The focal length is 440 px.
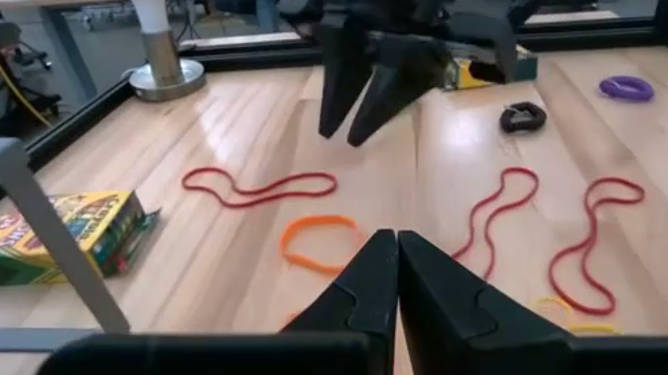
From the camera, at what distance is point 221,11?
8.385ft

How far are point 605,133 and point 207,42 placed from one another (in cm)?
60.8

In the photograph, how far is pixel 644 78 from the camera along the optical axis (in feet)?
1.535

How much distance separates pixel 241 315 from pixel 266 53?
468 mm

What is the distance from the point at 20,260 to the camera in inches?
12.11

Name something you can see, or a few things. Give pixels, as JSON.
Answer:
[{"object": "long red band", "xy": [261, 184]}]

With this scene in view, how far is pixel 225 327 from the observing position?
0.873ft

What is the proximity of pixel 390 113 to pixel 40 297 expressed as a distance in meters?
0.271

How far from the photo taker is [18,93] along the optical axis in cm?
245.5

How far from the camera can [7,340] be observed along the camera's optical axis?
0.915 feet

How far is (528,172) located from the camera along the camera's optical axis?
35.1cm

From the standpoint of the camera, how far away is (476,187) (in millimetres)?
345

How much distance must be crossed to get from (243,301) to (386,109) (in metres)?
0.157

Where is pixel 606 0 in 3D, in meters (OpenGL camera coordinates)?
(2.180, 1.494, -3.296)

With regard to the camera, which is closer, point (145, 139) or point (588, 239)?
point (588, 239)

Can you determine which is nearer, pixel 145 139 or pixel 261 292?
pixel 261 292

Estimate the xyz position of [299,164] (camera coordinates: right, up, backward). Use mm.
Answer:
(-32, 22, -410)

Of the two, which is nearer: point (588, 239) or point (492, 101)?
point (588, 239)
